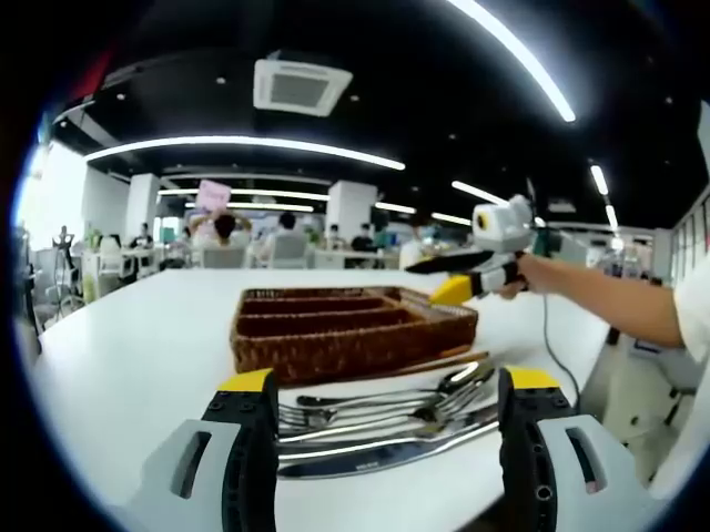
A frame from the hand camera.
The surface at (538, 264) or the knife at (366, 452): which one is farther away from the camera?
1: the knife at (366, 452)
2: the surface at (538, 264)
2
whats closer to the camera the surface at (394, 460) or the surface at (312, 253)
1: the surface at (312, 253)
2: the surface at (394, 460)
2
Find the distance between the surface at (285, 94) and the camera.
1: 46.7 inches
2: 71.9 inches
2
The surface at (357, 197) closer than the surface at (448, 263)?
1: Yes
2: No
2
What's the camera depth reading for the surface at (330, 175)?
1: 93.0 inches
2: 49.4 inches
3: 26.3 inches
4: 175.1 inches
4
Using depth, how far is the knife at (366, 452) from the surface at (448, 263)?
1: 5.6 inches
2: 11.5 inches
2
